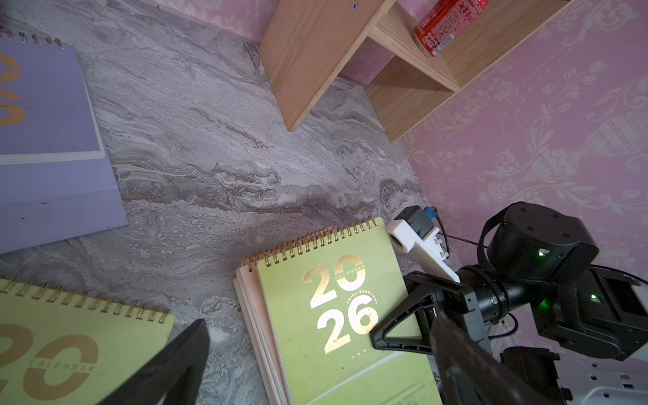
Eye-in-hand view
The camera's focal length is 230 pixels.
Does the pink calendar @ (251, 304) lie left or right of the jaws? Left, that's it.
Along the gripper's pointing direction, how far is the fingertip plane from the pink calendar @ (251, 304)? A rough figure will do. 4 in or so.
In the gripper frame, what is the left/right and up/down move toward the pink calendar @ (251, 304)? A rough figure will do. It's 3 in to the left and 4 in down in the gripper's frame.
